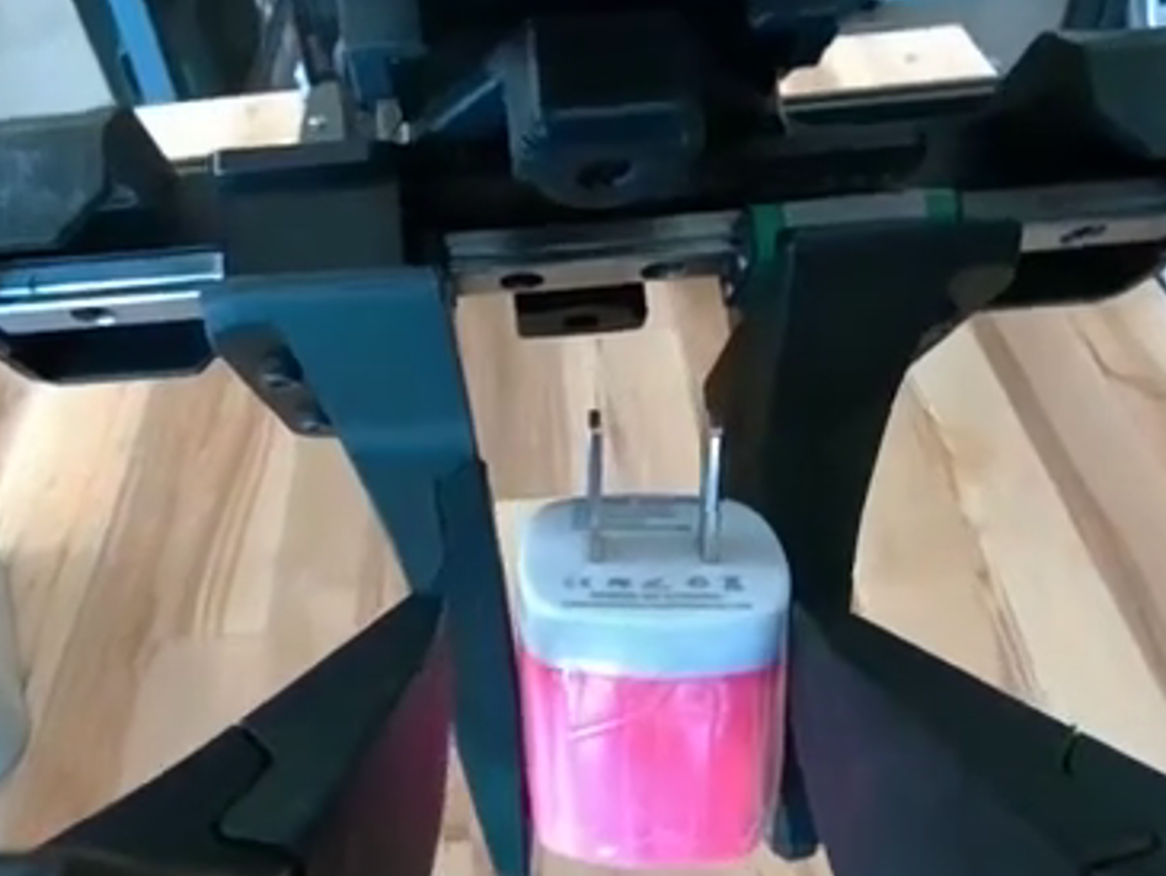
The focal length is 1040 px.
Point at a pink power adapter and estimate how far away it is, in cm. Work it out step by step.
Pixel: (650, 711)
Edge pixels: (640, 868), (657, 494)
Span in pixels = sqrt((657 - 640)^2 + (868 - 494)^2) = 374 px
True span: about 4.2 cm
Depth = focal length * true span / span in pixels = 1040 * 4.2 / 374 = 11.7 cm
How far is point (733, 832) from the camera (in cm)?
11.6
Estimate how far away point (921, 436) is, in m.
0.43
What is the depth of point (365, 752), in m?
0.07
